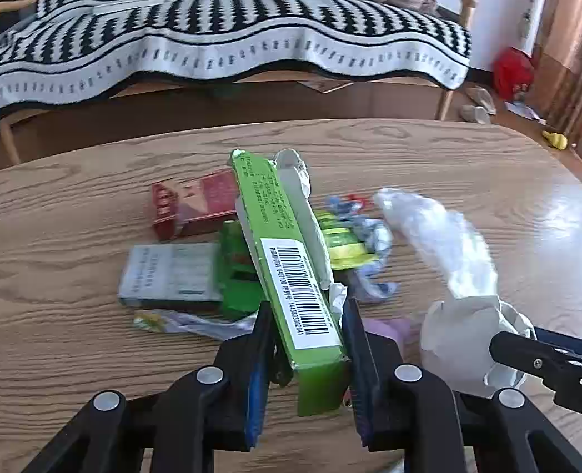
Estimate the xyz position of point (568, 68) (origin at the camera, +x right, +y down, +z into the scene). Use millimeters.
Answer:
(1626, -982, 1319)

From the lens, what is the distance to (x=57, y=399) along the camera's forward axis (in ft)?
0.602

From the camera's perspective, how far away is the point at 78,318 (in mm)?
229

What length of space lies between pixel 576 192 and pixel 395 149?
330mm

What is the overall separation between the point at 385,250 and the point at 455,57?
102.5 centimetres

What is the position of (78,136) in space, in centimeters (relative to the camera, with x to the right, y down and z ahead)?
(-88.5, -40.2, 117.0)

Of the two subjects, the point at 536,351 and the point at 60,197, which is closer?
the point at 536,351

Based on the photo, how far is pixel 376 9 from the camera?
0.890 meters

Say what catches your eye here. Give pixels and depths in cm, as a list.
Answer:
- green box (286, 254): 11.5 cm

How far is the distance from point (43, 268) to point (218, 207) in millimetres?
180

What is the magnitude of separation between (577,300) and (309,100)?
1.360 metres

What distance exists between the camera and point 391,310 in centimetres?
26.0

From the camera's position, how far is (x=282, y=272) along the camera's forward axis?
109 mm

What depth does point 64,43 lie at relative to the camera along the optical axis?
67.8 centimetres

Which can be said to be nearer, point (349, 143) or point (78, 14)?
point (349, 143)

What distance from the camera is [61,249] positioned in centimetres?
27.0

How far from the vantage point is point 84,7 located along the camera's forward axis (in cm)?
91.4

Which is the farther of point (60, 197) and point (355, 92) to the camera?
point (355, 92)
